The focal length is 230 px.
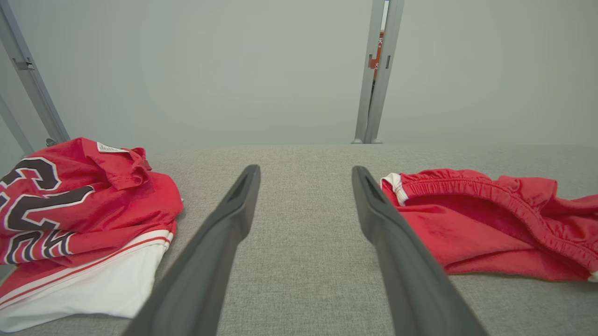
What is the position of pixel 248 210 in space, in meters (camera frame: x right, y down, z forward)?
(-0.018, 0.018, 0.085)

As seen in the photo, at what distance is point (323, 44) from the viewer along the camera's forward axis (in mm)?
609

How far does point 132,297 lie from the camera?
0.597 ft

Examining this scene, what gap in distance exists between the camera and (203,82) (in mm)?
656

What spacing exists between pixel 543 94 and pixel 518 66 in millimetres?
148

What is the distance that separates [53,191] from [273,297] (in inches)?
9.77

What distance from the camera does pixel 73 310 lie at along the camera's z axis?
172 millimetres

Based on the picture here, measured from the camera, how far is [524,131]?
29.29 inches

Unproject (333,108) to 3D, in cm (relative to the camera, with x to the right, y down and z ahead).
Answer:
(11.0, -16.2, 69.9)

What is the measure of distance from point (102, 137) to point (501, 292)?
3.331 feet

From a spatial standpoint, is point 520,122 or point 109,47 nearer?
point 109,47

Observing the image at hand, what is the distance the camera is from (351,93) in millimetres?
677

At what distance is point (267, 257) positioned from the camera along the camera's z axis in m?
0.223

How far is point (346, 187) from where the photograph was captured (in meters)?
0.314

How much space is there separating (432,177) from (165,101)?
2.388ft

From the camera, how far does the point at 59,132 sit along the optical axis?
2.388ft

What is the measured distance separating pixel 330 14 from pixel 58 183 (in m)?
0.626

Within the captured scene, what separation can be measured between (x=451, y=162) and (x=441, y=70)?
40.6 centimetres

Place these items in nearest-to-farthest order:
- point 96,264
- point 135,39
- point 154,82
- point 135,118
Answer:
point 96,264 < point 135,39 < point 154,82 < point 135,118

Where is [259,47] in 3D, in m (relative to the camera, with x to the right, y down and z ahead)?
(-0.104, -0.307, 0.612)

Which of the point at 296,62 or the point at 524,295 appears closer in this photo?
the point at 524,295

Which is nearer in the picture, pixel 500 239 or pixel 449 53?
pixel 500 239

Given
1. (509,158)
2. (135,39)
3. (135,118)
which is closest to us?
(509,158)
